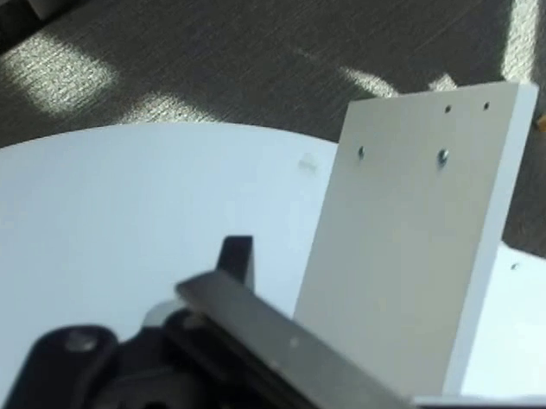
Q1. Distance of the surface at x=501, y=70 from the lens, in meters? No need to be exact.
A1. 1.4

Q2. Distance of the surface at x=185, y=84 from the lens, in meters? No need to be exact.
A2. 1.3

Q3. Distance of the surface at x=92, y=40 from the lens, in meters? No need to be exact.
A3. 1.2

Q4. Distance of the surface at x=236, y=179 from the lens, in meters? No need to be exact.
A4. 0.6

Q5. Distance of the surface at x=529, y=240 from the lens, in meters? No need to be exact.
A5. 1.5

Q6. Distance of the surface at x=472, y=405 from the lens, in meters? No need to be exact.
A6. 0.1

